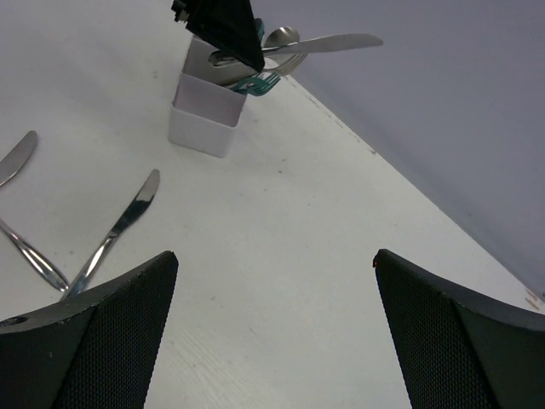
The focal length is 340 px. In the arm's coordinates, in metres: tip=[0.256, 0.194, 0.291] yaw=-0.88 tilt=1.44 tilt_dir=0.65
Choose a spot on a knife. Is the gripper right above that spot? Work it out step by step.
Knife: at (142, 200)
Spot straight below the gripper: (195, 348)
Gap right in the picture ≈ -0.092 m
Gap up in the picture ≈ 0.177 m
Picture right, in the arm's axes = (cos(yaw), sin(yaw)) = (cos(-0.88), sin(-0.88)) = (0.637, -0.771)
Picture up, in the arm's axes = (-sin(yaw), cos(yaw)) = (0.771, 0.637)
Move = gap right × picture right + gap up × picture up = -0.092 × (0.637, -0.771) + 0.177 × (0.771, 0.637) = (0.078, 0.184) m
Target = tip + move = (0.256, 0.194) + (0.078, 0.184) = (0.334, 0.378) m
Length of the move = √(0.078² + 0.184²) = 0.200 m
Lined up (within 0.02 m)? 0.200 ≥ 0.02, so no
